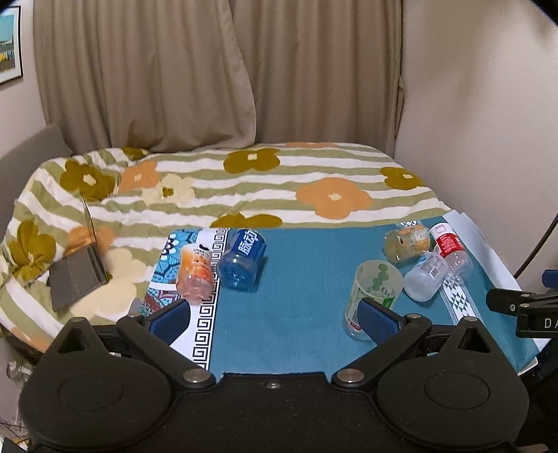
### If the robot picked up the blue bottle and carried it to the laptop, would that object end up farther from the camera or closer to it than where it started?
farther

### In this wrist-camera shot, is the cup to the right or the left of the blue bottle?
right

### Versus the cup, is the laptop closer or farther in camera depth?
farther

### The gripper's maximum opening is 150 millimetres. Is the blue bottle too wide to go between the fingers?
no

### quick one: does the laptop move right or left to get to the cup?
right

